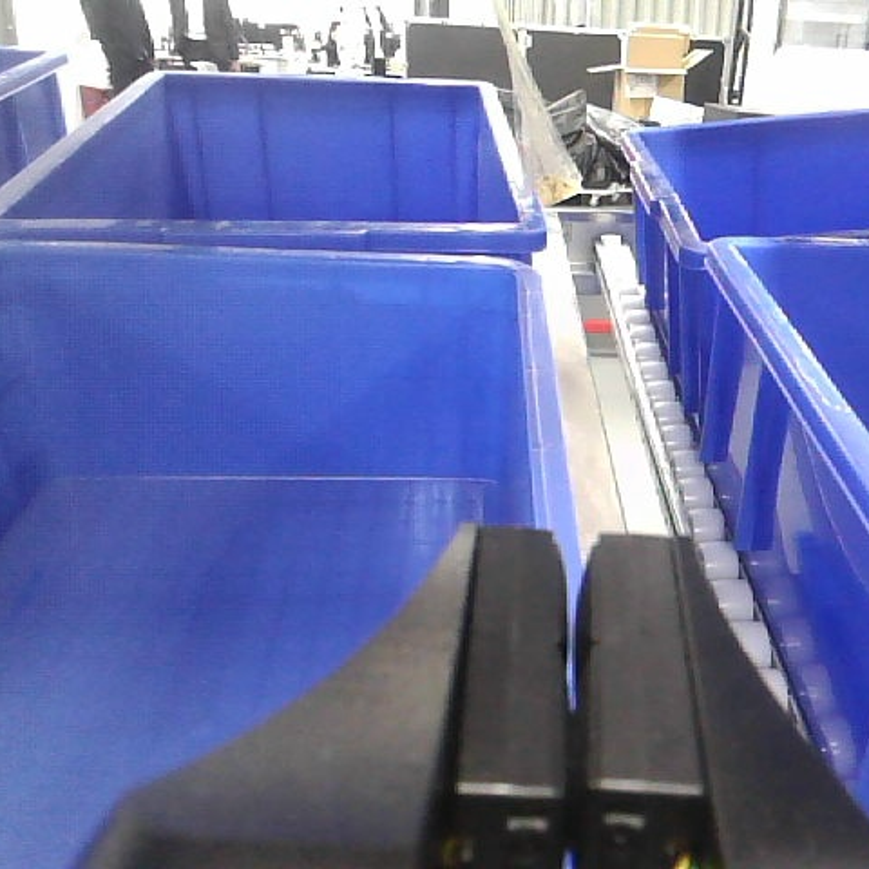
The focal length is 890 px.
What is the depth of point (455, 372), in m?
0.552
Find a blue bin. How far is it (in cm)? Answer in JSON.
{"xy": [239, 162], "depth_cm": 94.5}
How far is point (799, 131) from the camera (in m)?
0.903
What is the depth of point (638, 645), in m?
0.093
